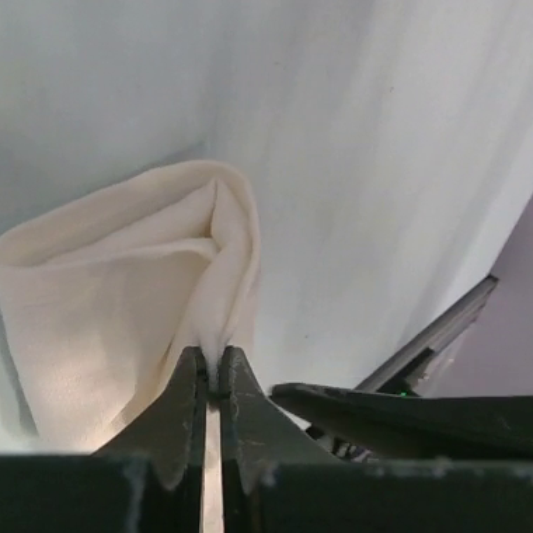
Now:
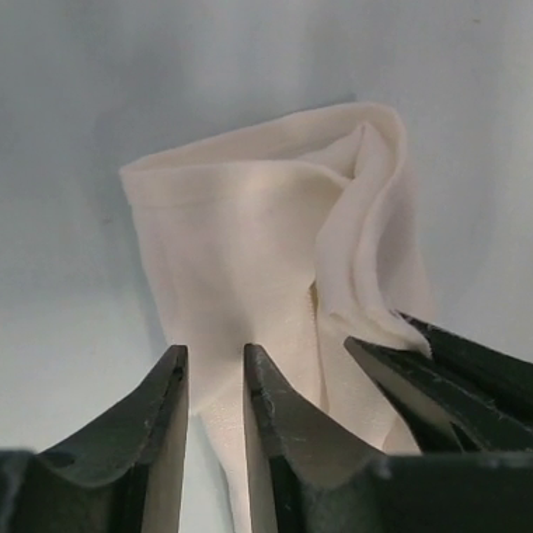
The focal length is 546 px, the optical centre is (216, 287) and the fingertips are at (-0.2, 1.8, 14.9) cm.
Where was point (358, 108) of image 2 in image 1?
[208, 166]
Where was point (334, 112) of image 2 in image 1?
[185, 170]
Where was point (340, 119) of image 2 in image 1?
[191, 176]
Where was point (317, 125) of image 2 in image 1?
[170, 182]
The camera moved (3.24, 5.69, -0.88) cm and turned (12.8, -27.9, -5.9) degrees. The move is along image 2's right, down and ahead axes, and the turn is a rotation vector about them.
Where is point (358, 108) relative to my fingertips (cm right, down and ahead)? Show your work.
In image 1: (208, 166)
Lens distortion: small
With the camera's turn undone = (208, 166) rotated by (-12.8, 27.9, 5.9) degrees = (500, 300)
Parallax in y = 300 − 108 = 192 px
Pixels from centre = 300 − 287 = 13 px
Depth = (focal length × move down − pixels from centre × move ahead) ÷ parallax = (546 × 5.69 − 13 × (-0.88)) ÷ 192 = (3106.74 − (-11.44)) ÷ 192 = 3118.18 ÷ 192 = 16.2 cm
Right of the camera = (x − centre x) × depth ÷ focal length = (358 − 216) × 16.2 ÷ 546 = 4.2 cm
Down from the camera = (y − centre y) × depth ÷ focal length = (108 − 287) × 16.2 ÷ 546 = -5.3 cm
Offset = (right, down, depth) − fingertips = (4.2, -5.3, 16.2) − (-0.2, 1.8, 14.9) = (4.4, -7.1, 1.3) cm
If I closed now, would that point be between the fingertips? no
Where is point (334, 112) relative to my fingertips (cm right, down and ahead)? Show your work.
In image 1: (185, 170)
Lens distortion: small
With the camera's turn undone = (185, 170) rotated by (-12.8, 27.9, 5.9) degrees = (472, 303)
Parallax in y = 303 − 112 = 191 px
Pixels from centre = 303 − 287 = 16 px
Depth = (focal length × move down − pixels from centre × move ahead) ÷ parallax = (546 × 5.69 − 16 × (-0.88)) ÷ 191 = (3106.74 − (-14.08)) ÷ 191 = 3120.82 ÷ 191 = 16.3 cm
Right of the camera = (x − centre x) × depth ÷ focal length = (334 − 216) × 16.3 ÷ 546 = 3.5 cm
Down from the camera = (y − centre y) × depth ÷ focal length = (112 − 287) × 16.3 ÷ 546 = -5.2 cm
Offset = (right, down, depth) − fingertips = (3.5, -5.2, 16.3) − (-0.2, 1.8, 14.9) = (3.7, -7.0, 1.4) cm
If I closed now, would that point be between the fingertips? no
